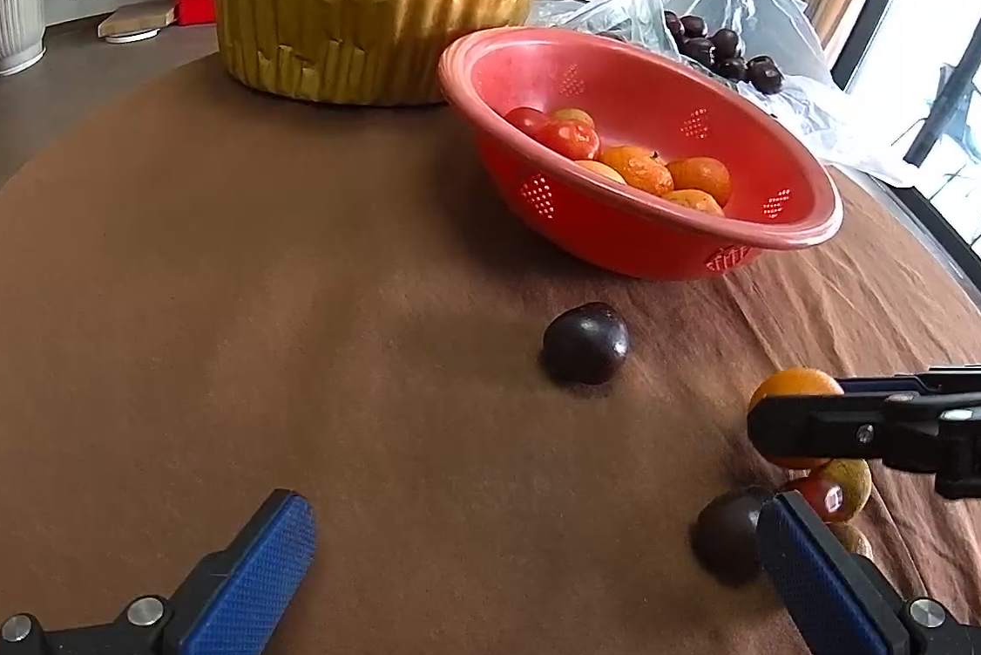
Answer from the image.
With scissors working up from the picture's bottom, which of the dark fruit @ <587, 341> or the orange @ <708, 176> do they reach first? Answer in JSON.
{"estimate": "the dark fruit"}
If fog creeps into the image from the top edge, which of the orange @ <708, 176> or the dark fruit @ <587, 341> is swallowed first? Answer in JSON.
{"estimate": "the orange"}
